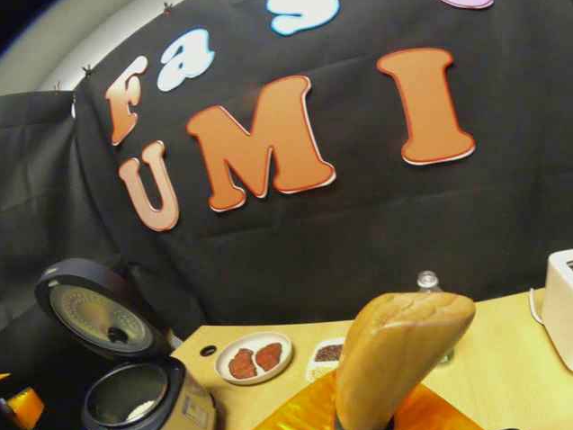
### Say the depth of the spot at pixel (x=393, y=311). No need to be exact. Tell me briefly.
From where the picture was taken, the spot at pixel (x=393, y=311) is about 7 centimeters away.

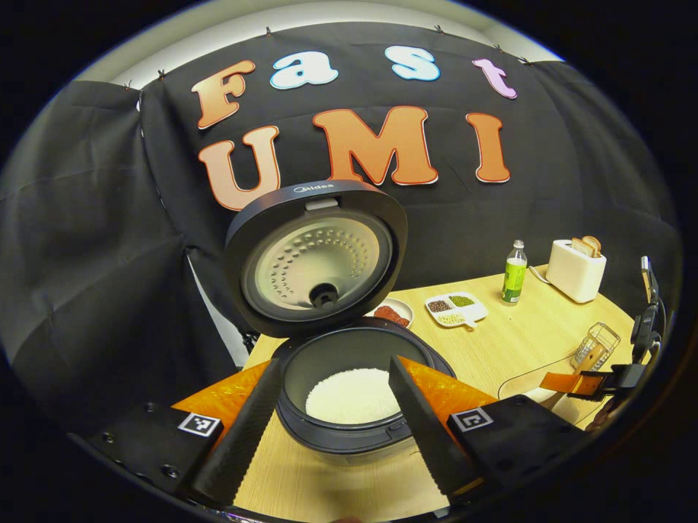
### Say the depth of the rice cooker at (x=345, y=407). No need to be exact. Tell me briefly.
From where the picture was taken, the rice cooker at (x=345, y=407) is about 31 centimeters away.

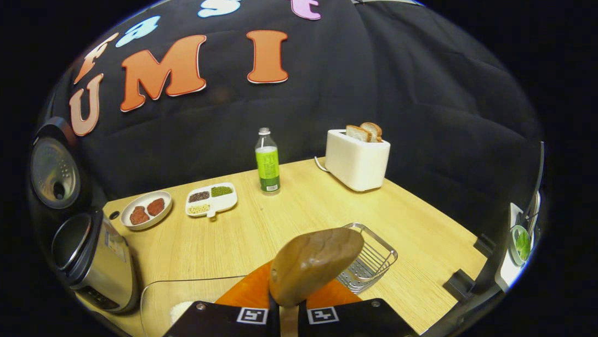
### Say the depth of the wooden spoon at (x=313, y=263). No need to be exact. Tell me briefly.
From where the picture was taken, the wooden spoon at (x=313, y=263) is about 6 centimeters away.

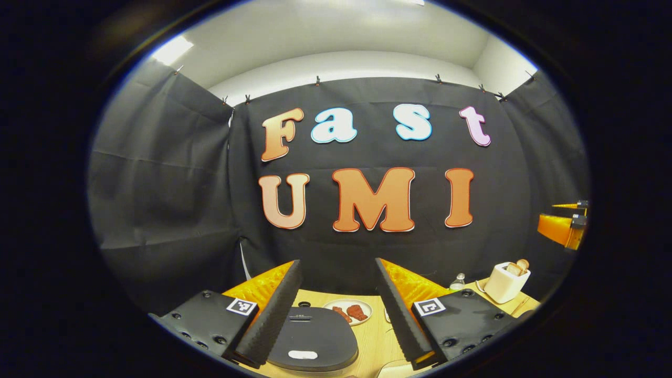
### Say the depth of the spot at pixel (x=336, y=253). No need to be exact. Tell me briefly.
From where the picture was taken, the spot at pixel (x=336, y=253) is about 73 centimeters away.

